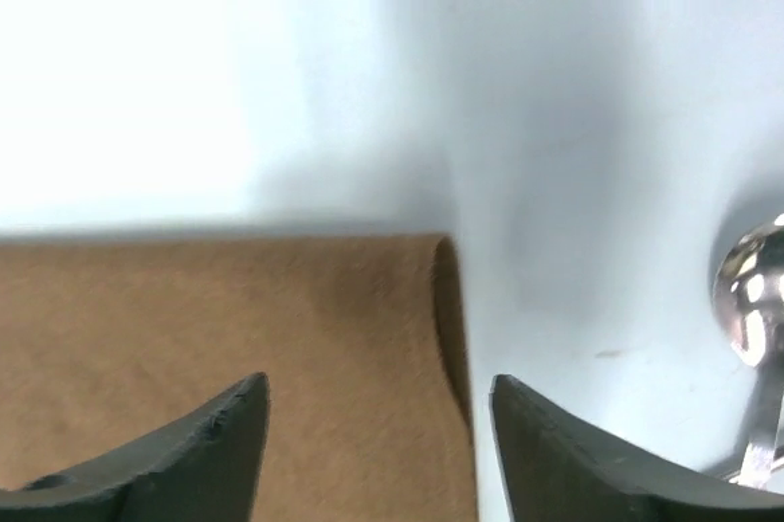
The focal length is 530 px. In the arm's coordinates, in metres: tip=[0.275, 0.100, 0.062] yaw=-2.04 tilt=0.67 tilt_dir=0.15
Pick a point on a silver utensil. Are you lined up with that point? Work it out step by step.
Silver utensil: pixel (760, 282)
Where the gripper would land if lowered straight down: (437, 311)
Gap right in the image ≈ 0.095 m
Gap up in the image ≈ 0.025 m
Image right, in the arm's axes = (cos(yaw), sin(yaw)) = (cos(-2.04), sin(-2.04)) = (-0.452, -0.892)
Image up, in the arm's axes = (-sin(yaw), cos(yaw)) = (0.892, -0.452)
Move = gap right × image right + gap up × image up = 0.095 × (-0.452, -0.892) + 0.025 × (0.892, -0.452) = (-0.021, -0.096) m
Target = tip + move = (0.275, 0.100) + (-0.021, -0.096) = (0.254, 0.004) m
Length of the move = √((-0.021)² + (-0.096)²) = 0.098 m
Lined up (within 0.02 m)? 0.098 ≥ 0.02, so no
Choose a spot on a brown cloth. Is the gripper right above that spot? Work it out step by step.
Brown cloth: pixel (83, 345)
Where the gripper would land if lowered straight down: (437, 311)
Gap right in the image ≈ -0.199 m
Gap up in the image ≈ -0.049 m
Image right, in the arm's axes = (cos(yaw), sin(yaw)) = (cos(-2.04), sin(-2.04)) = (-0.452, -0.892)
Image up, in the arm's axes = (-sin(yaw), cos(yaw)) = (0.892, -0.452)
Move = gap right × image right + gap up × image up = -0.199 × (-0.452, -0.892) + (-0.049) × (0.892, -0.452) = (0.046, 0.200) m
Target = tip + move = (0.275, 0.100) + (0.046, 0.200) = (0.321, 0.300) m
Length of the move = √(0.046² + 0.200²) = 0.205 m
Lined up (within 0.02 m)? 0.205 ≥ 0.02, so no
